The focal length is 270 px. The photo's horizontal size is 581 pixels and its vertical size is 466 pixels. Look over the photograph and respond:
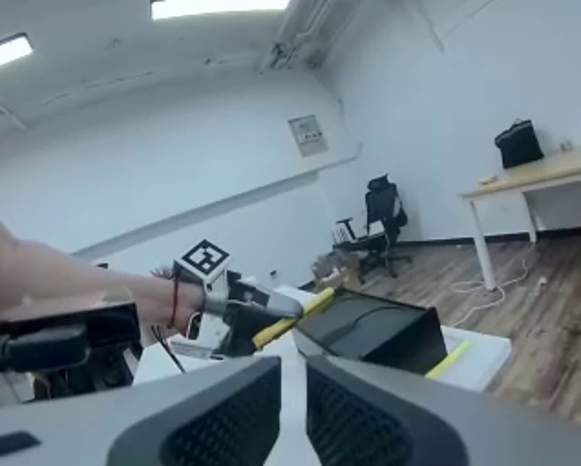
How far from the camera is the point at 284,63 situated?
3.327 m

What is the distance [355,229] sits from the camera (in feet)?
11.825

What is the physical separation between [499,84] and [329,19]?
2.325 meters

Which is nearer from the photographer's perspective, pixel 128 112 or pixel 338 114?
pixel 128 112

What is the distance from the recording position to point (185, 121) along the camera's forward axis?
2.954 metres

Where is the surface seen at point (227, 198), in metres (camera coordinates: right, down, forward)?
(-0.725, -0.397, 3.110)

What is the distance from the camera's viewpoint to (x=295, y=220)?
11.269 ft

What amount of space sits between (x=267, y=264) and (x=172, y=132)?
190.5cm

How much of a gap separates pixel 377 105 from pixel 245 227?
2.200 meters

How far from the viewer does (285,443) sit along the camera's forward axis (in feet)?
1.039

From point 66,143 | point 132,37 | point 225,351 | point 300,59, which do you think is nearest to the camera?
point 225,351

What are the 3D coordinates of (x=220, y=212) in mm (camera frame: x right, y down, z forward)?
(-806, -227, 3101)

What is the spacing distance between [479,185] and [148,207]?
10.024 feet

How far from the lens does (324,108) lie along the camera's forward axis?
11.929 ft

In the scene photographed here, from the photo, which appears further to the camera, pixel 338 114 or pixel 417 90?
pixel 338 114

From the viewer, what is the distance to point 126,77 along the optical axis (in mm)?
2389

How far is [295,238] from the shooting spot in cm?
342.8

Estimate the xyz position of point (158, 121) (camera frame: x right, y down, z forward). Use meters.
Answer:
(-1.521, -1.269, 2.841)

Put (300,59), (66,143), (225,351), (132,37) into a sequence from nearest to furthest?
(225,351)
(132,37)
(66,143)
(300,59)

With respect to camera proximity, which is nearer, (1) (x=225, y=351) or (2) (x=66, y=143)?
(1) (x=225, y=351)

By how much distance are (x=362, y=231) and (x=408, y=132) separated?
138.0 centimetres

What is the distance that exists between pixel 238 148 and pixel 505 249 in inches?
118.66

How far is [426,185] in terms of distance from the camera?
9.767ft
